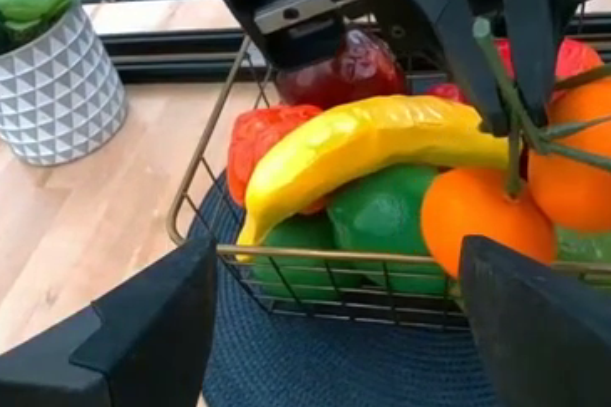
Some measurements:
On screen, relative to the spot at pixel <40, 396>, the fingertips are higher.
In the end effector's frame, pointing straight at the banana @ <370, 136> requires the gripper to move down.
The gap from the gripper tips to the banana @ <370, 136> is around 16.1cm.
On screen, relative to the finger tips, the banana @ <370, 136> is higher.
